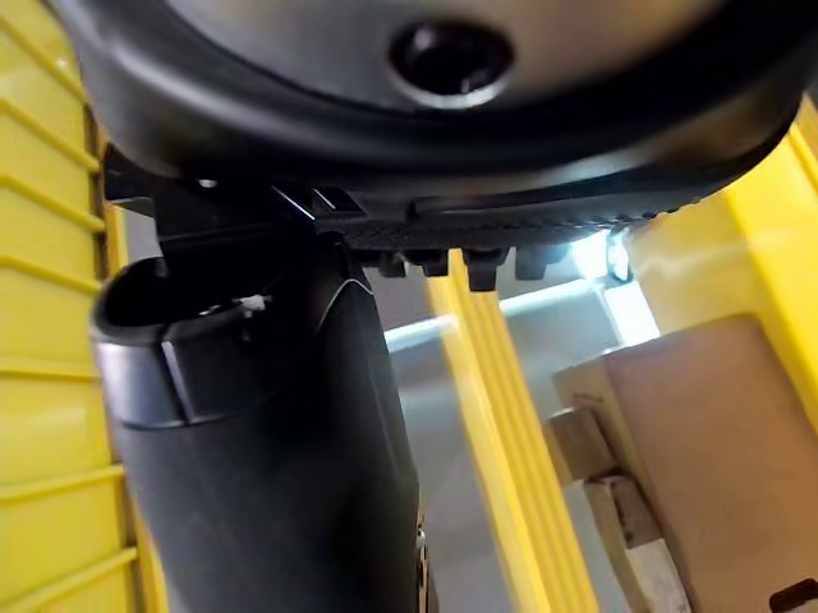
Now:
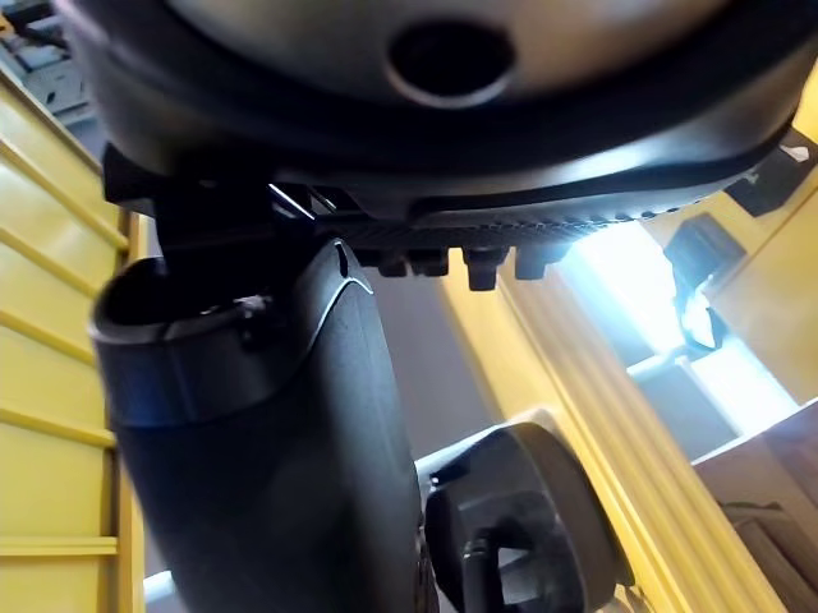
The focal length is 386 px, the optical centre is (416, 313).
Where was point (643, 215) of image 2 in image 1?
on the gripper
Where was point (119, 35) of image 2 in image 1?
on the gripper
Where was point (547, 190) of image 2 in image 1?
on the gripper
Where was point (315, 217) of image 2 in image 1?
on the gripper
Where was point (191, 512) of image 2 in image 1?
on the gripper
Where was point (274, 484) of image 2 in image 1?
on the gripper
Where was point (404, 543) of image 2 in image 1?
on the gripper
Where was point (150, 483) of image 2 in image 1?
on the gripper
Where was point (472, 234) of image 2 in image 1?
on the gripper
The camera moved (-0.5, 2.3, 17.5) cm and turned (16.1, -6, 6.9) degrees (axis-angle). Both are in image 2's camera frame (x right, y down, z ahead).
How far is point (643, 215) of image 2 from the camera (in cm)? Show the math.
Match in image 1: it moves with the camera, so can't triangulate
Depth ≈ 6.5 cm
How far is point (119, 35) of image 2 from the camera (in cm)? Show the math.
Match in image 1: it moves with the camera, so can't triangulate
Depth ≈ 4.1 cm
